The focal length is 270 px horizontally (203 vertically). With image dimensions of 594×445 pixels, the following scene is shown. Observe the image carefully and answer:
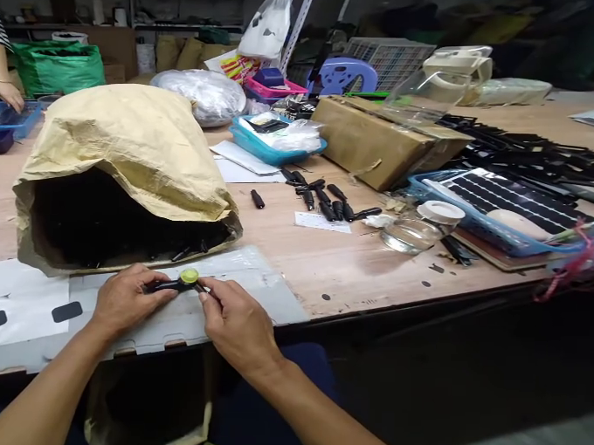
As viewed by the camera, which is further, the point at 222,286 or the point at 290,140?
the point at 290,140

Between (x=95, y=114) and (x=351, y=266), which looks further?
(x=351, y=266)

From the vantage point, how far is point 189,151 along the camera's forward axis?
455mm

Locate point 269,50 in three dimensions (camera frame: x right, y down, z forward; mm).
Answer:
(-76, -914, 1055)

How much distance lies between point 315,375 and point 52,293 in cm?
44.8

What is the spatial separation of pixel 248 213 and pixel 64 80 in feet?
3.458

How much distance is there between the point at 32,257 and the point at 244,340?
0.315m

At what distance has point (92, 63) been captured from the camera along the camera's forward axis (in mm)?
800

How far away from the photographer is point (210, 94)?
0.806 m

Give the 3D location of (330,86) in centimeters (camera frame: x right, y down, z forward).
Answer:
(20.3, -104.8, 170.5)

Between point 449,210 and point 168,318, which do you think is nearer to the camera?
point 168,318

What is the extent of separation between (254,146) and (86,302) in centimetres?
65.5

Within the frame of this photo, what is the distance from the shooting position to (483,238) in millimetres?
745

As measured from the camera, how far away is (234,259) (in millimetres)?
511

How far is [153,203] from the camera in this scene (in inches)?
14.98

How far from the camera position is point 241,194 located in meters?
0.668

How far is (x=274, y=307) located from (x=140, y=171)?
1.123 ft

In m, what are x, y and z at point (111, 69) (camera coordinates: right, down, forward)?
(-1.749, -2.106, 2.119)

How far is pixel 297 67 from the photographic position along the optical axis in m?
3.592

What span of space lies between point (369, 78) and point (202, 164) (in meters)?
1.680

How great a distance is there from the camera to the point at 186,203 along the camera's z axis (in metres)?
0.422

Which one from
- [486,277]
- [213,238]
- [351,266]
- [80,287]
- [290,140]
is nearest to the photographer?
[80,287]

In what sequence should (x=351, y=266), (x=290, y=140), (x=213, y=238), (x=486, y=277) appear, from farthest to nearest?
(x=290, y=140) → (x=486, y=277) → (x=351, y=266) → (x=213, y=238)
